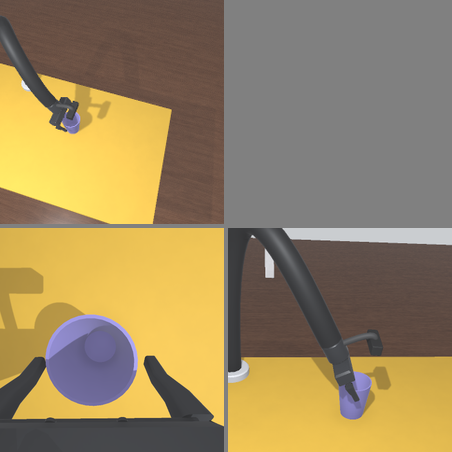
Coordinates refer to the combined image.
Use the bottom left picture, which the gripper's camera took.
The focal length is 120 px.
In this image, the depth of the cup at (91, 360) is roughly 0.191 m.
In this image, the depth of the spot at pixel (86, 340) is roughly 0.190 m.
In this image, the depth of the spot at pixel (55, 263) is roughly 0.184 m.
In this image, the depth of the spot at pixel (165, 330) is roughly 0.194 m.
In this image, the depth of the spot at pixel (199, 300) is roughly 0.191 m.
